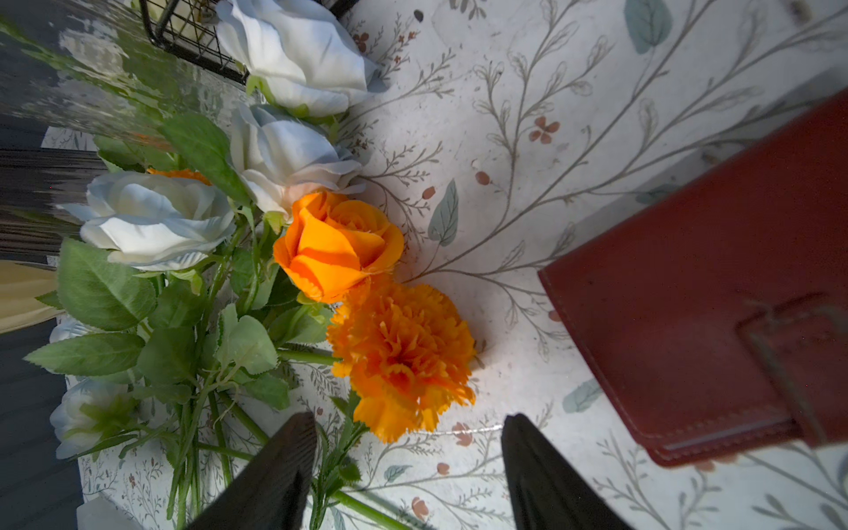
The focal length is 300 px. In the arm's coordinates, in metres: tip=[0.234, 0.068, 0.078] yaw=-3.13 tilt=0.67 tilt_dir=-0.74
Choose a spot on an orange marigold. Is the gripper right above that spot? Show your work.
Orange marigold: pixel (403, 353)
Spot straight below the gripper: (454, 386)
Error right in the picture ≈ -0.021 m
Error up in the picture ≈ 0.011 m
Picture right, in the arm's axes = (cos(yaw), sin(yaw)) = (cos(-3.13), sin(-3.13)) = (-1.000, -0.012)
Picture up, in the arm's axes = (-sin(yaw), cos(yaw)) = (0.012, -1.000)
Move = error right * picture right + error up * picture up = -0.021 * (-1.000, -0.012) + 0.011 * (0.012, -1.000) = (0.021, -0.011) m
Target = tip + move = (0.234, 0.068) + (0.021, -0.011) = (0.255, 0.057) m
Distance to move = sqrt(0.021^2 + (-0.011)^2) = 0.024 m
Lined up (within 0.02 m)? 0.024 >= 0.02, so no
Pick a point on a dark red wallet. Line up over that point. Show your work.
Dark red wallet: pixel (711, 298)
Spot straight below the gripper: (454, 386)
Error right in the picture ≈ 0.081 m
Error up in the picture ≈ 0.040 m
Picture right, in the arm's axes = (cos(yaw), sin(yaw)) = (cos(-3.13), sin(-3.13)) = (-1.000, -0.012)
Picture up, in the arm's axes = (-sin(yaw), cos(yaw)) = (0.012, -1.000)
Move = error right * picture right + error up * picture up = 0.081 * (-1.000, -0.012) + 0.040 * (0.012, -1.000) = (-0.081, -0.041) m
Target = tip + move = (0.234, 0.068) + (-0.081, -0.041) = (0.153, 0.027) m
Distance to move = sqrt((-0.081)^2 + (-0.041)^2) = 0.091 m
Lined up already (within 0.02 m)? 0.091 >= 0.02, so no
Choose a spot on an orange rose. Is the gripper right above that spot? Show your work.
Orange rose: pixel (338, 243)
Spot straight below the gripper: (454, 386)
Error right in the picture ≈ -0.053 m
Error up in the picture ≈ 0.057 m
Picture right, in the arm's axes = (cos(yaw), sin(yaw)) = (cos(-3.13), sin(-3.13)) = (-1.000, -0.012)
Picture up, in the arm's axes = (-sin(yaw), cos(yaw)) = (0.012, -1.000)
Move = error right * picture right + error up * picture up = -0.053 * (-1.000, -0.012) + 0.057 * (0.012, -1.000) = (0.054, -0.056) m
Target = tip + move = (0.234, 0.068) + (0.054, -0.056) = (0.288, 0.012) m
Distance to move = sqrt(0.054^2 + (-0.056)^2) = 0.078 m
Lined up (within 0.02 m)? 0.078 >= 0.02, so no
